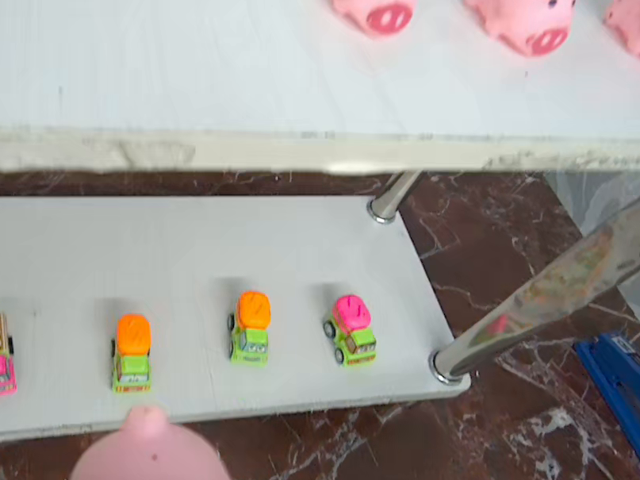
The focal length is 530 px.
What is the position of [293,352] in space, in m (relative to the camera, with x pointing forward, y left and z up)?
(0.463, 0.027, -0.088)

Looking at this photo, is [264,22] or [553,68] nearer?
[264,22]

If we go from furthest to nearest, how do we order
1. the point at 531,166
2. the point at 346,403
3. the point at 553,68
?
the point at 346,403 > the point at 553,68 > the point at 531,166

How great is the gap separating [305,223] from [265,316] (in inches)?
5.54

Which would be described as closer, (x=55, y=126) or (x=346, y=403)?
(x=55, y=126)

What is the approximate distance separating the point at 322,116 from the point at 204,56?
0.045 meters

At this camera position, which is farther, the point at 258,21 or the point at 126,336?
the point at 126,336

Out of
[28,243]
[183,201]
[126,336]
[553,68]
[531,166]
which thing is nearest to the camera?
[531,166]

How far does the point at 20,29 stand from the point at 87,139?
1.88 inches

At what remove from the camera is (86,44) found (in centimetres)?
16.4

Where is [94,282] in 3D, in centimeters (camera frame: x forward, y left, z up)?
(41.9, 18.9, -3.3)

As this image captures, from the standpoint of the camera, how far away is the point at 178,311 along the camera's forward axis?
438 millimetres

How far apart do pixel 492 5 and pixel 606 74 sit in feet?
0.192

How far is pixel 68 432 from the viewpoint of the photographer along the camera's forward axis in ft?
1.178

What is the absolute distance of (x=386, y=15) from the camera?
0.216m

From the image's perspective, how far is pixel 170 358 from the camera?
16.28 inches

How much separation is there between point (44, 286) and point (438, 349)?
35.0cm

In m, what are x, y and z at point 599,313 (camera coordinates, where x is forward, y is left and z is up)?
(0.737, -0.303, -0.079)

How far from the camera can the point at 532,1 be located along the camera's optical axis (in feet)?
0.789

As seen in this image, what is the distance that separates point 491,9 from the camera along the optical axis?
9.91 inches

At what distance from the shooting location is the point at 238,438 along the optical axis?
0.470 metres

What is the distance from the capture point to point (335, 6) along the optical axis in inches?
8.88

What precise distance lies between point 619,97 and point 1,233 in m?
0.415
